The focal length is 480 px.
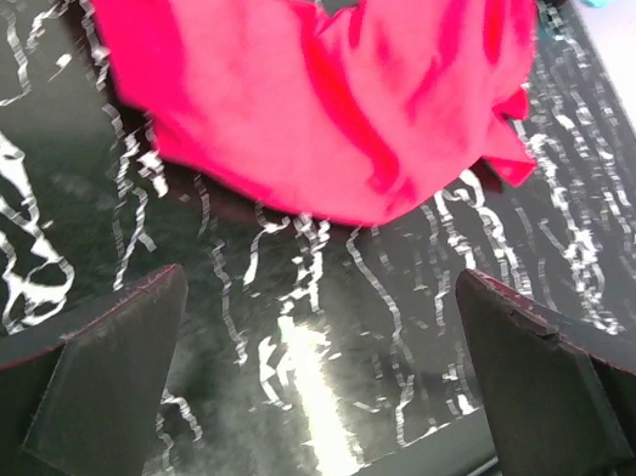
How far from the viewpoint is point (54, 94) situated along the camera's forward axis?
0.249 meters

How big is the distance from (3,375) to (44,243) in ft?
0.585

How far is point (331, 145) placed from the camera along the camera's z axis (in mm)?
293

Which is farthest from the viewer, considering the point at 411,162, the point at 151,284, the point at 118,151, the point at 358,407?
the point at 411,162

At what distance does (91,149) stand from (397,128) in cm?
18.1

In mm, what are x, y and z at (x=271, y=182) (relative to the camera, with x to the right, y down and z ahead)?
(-26, -31, 263)

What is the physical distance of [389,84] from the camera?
0.309 m

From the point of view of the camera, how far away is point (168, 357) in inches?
5.39

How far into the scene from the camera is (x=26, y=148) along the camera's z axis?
23.3 centimetres

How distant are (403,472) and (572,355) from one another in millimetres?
233

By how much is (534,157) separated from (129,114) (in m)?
0.390

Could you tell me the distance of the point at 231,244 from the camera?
0.899 feet

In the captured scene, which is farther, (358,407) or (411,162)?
(411,162)

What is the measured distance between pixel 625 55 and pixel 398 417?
0.656 metres

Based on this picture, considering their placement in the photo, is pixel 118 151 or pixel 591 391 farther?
pixel 118 151

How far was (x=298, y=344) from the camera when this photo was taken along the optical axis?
27.6 cm

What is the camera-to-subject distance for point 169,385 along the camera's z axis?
233mm

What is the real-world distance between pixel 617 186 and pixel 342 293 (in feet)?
1.434

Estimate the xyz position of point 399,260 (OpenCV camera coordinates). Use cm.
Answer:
(5.8, 1.6, 33.6)

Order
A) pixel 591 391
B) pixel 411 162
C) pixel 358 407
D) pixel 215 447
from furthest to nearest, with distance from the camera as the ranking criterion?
pixel 411 162 → pixel 358 407 → pixel 215 447 → pixel 591 391

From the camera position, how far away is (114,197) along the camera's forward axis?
0.248 m

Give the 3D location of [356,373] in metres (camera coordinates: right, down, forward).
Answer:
(0.024, 0.082, 0.289)
